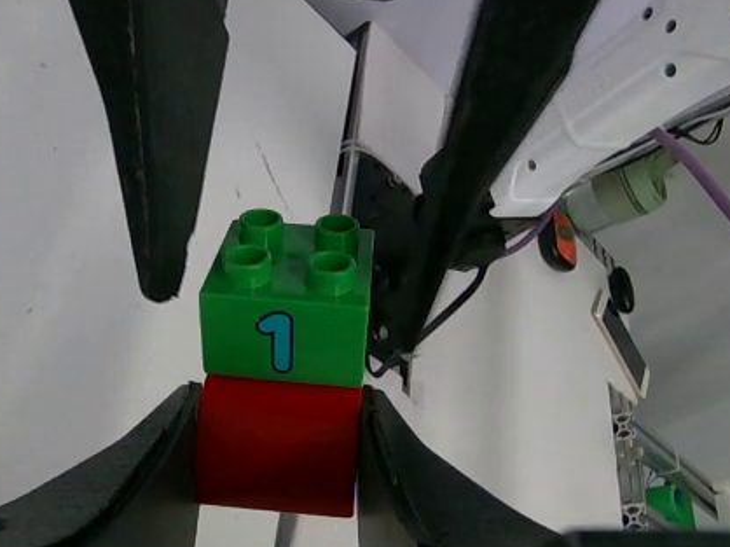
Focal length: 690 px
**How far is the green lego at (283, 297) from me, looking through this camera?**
12.3 cm

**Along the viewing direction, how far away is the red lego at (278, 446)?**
12.7 cm

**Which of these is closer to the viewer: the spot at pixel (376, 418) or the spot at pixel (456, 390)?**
the spot at pixel (376, 418)

